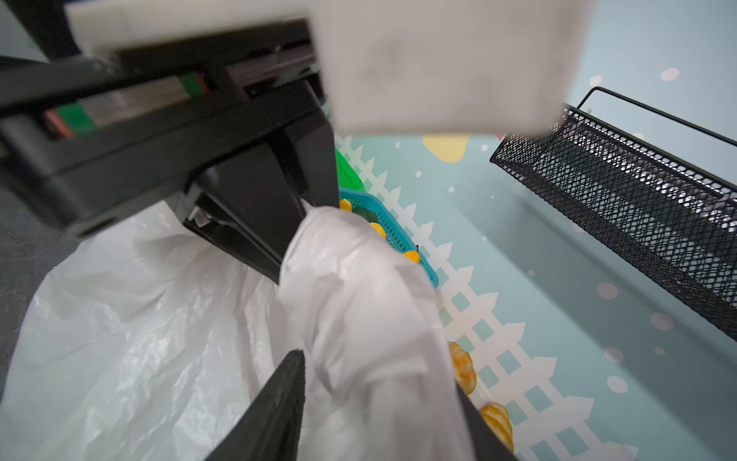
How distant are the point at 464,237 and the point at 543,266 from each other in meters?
0.138

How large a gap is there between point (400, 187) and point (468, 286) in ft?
0.862

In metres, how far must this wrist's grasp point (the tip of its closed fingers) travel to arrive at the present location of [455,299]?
0.485

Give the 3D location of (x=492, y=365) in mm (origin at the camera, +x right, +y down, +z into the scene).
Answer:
(239, 249, 475)

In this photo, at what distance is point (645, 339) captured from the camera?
0.347 metres

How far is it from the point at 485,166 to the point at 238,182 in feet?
1.694

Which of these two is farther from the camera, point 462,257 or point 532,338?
point 462,257

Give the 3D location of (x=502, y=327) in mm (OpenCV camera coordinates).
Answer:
(254, 181, 467)

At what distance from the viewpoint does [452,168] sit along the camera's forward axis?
1.787 ft

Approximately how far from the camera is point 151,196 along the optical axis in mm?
64

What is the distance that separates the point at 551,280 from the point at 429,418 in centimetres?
46.3

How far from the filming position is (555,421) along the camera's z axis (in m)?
0.409

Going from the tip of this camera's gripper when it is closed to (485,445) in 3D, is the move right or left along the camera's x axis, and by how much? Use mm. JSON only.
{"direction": "right", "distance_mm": 28}

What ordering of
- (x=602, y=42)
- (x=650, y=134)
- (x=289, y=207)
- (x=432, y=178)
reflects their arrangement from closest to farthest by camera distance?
(x=289, y=207)
(x=650, y=134)
(x=602, y=42)
(x=432, y=178)

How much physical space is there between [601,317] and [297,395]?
0.480 metres

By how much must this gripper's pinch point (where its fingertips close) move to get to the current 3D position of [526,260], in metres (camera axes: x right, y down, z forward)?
(0.286, 0.014, 0.352)

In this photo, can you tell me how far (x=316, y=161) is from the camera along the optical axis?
3.64 inches

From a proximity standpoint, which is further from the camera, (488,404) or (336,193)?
(488,404)

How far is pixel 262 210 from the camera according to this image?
0.079 meters

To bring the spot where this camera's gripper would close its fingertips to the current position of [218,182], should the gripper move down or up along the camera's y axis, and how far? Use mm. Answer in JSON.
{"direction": "up", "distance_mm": 60}

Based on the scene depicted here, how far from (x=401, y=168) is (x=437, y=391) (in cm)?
59.7

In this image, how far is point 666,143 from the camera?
0.342 m

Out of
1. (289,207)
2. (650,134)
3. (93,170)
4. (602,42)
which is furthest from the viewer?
(602,42)

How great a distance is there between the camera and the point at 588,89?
40.0cm

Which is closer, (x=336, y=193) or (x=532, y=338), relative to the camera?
(x=336, y=193)

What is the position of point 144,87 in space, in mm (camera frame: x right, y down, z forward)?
(-51, -29, 61)

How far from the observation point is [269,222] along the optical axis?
82 millimetres
